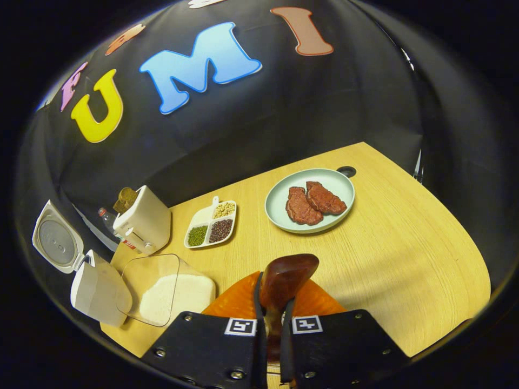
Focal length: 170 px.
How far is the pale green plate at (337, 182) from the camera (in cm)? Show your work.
Real size ≈ 19.6 cm
Edge pixels: (265, 208), (354, 193)
Apparent size = √((354 − 265)² + (208 − 193)²) = 90 px
Distance from the camera = focal length × real size ÷ apparent size = 170 × 19.6 ÷ 90 = 37.0 cm
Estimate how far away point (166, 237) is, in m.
0.450
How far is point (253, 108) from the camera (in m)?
0.440
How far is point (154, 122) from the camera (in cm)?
41.0
